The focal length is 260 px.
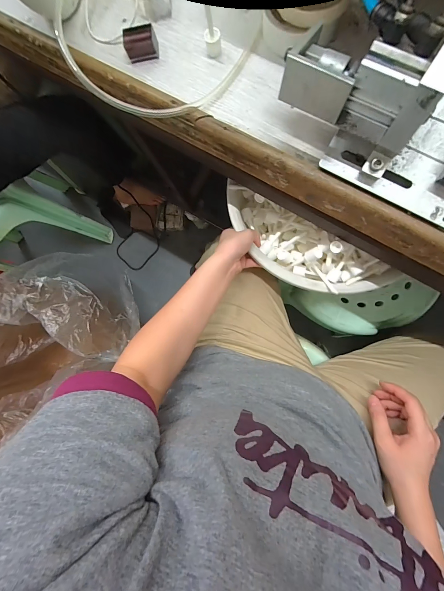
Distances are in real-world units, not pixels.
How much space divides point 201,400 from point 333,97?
33.1cm

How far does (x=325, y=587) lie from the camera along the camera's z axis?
152 mm

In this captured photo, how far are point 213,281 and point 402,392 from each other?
0.295 metres

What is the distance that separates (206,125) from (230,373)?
31.0 cm

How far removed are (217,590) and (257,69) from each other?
0.459 meters

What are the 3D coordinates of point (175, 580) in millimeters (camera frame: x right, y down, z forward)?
(-21, 130, 120)

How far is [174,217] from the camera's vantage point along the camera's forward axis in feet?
3.407

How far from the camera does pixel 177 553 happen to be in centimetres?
13.0

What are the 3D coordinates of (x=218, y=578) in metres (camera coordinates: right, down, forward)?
(-0.002, 0.123, 0.115)

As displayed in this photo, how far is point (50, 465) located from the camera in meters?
0.141

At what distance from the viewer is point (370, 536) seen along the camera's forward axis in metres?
0.171

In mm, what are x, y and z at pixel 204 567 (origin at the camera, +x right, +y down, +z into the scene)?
(-8, 120, 116)

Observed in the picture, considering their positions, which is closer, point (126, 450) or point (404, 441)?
point (126, 450)

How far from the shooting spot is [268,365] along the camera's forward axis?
355mm

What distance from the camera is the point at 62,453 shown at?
0.149 metres

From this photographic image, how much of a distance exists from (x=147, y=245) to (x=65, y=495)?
1.021 m

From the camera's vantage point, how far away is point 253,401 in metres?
0.295

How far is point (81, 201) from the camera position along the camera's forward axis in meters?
1.187

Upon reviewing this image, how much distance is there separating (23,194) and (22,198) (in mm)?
11

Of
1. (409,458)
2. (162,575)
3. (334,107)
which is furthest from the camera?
(409,458)

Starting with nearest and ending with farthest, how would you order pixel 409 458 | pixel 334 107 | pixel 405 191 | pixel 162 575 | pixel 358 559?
1. pixel 162 575
2. pixel 358 559
3. pixel 334 107
4. pixel 405 191
5. pixel 409 458

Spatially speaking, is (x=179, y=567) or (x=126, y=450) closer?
(x=179, y=567)

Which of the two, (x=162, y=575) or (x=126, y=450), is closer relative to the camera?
(x=162, y=575)
